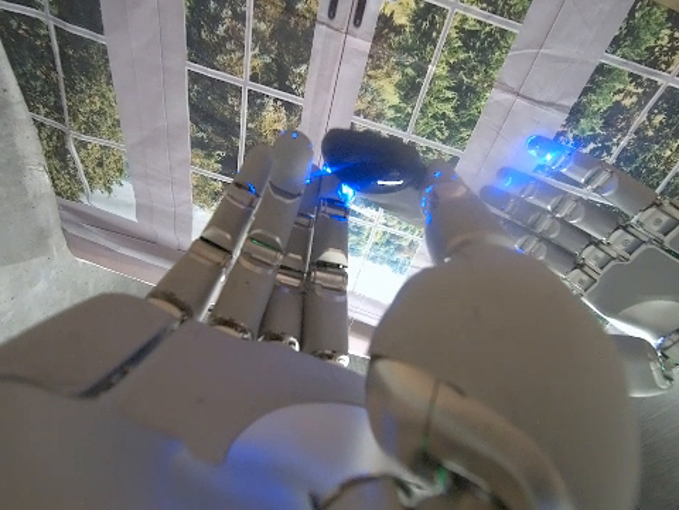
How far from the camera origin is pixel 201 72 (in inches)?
23.73

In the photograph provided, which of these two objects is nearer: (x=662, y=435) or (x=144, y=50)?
(x=144, y=50)

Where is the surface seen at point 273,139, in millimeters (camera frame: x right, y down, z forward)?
(-137, -220, 661)

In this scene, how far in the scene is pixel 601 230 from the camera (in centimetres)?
24.8

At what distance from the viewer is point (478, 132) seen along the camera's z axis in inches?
24.35

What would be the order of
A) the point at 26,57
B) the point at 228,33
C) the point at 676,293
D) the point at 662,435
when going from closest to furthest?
the point at 676,293 < the point at 228,33 < the point at 26,57 < the point at 662,435

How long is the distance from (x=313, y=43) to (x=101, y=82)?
43.7cm

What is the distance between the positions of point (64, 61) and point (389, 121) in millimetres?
649

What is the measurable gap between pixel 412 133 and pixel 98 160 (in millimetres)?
708

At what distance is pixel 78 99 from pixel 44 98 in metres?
0.083

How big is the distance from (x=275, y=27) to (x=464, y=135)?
15.26 inches

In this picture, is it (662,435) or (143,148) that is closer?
(143,148)

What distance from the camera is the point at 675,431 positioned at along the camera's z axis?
4.706 ft

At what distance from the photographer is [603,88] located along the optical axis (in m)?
0.573

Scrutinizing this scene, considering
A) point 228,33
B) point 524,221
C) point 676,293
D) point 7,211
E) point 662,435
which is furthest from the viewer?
point 662,435

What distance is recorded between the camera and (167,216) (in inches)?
31.04

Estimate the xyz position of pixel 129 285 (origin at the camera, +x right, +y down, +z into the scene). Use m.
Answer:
(-0.922, 0.125, 1.355)

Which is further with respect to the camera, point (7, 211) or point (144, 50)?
point (7, 211)

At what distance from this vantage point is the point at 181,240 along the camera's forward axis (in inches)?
32.49

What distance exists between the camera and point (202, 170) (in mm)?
711

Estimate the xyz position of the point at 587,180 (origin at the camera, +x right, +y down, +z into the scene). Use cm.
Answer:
(18.5, -5.1, 24.4)

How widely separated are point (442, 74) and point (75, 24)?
675mm

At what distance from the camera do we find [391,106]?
607mm
